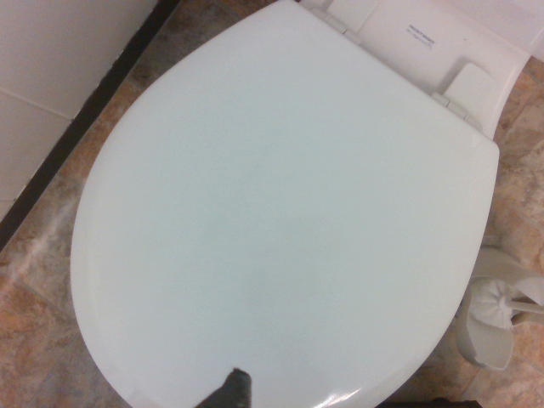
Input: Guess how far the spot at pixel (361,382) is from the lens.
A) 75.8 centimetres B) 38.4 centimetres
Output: B)
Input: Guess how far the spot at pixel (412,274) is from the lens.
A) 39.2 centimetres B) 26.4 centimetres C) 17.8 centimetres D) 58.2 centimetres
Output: A)
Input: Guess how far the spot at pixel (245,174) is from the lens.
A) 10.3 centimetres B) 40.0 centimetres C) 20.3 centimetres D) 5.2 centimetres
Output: B)
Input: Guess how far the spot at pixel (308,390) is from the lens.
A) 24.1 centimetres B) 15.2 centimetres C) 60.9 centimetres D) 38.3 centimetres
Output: D)
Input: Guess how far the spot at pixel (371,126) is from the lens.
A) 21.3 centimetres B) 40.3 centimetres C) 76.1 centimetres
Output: B)
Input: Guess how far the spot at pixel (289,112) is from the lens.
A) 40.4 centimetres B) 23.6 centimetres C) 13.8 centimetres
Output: A)
